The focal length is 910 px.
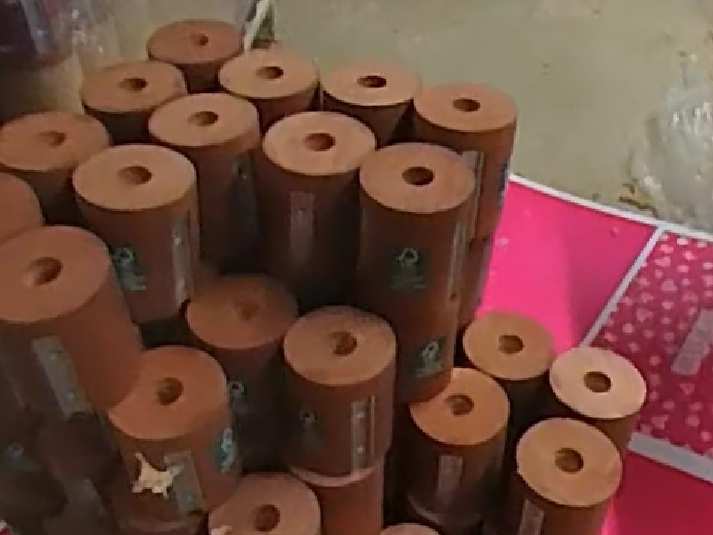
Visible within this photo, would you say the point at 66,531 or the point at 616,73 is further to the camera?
the point at 616,73

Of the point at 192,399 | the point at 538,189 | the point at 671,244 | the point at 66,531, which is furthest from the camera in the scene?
the point at 538,189

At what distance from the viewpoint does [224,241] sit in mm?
717

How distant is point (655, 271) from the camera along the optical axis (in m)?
1.242

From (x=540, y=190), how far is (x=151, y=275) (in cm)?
88.9

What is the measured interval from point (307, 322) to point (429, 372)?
0.104 metres

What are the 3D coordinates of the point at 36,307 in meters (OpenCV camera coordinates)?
(-0.186, 0.023, 0.542)

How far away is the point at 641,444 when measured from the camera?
102.8 centimetres

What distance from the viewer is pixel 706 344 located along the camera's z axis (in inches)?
44.48

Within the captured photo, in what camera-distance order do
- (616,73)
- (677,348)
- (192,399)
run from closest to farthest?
1. (192,399)
2. (677,348)
3. (616,73)

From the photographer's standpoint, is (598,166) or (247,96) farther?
(598,166)

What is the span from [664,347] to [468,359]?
0.488 meters

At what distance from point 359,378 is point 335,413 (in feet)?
0.127

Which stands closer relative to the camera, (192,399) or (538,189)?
(192,399)

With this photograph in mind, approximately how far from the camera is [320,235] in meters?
0.667

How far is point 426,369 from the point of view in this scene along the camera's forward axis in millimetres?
692

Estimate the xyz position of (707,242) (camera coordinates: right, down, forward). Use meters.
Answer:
(0.499, -0.035, 1.269)

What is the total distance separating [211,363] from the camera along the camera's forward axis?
63.2 centimetres

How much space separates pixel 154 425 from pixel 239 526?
10.8cm

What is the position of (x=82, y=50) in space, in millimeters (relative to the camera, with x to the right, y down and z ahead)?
(-266, -212, 905)

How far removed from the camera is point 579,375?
746 mm

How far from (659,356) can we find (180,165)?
734 mm

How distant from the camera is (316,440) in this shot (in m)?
0.661
